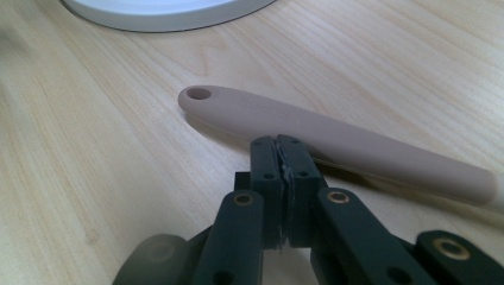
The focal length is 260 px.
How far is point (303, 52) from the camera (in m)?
0.143
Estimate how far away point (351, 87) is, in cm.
13.1
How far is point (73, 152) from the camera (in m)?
0.123
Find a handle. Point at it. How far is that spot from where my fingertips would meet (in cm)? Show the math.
Where the fingertips would meet: pixel (271, 162), depth ~ 11.2 cm
Handle: pixel (358, 147), depth ~ 8.9 cm
Forward = object depth - fingertip depth = 8.9 - 11.2 = -2.3 cm
Right of the fingertips ~ 2.8 cm
Down from the fingertips ~ -0.7 cm
Total distance = sqrt(forward**2 + right**2 + down**2) = sqrt((-2.3)**2 + 2.8**2 + (-0.7)**2) = 3.7 cm
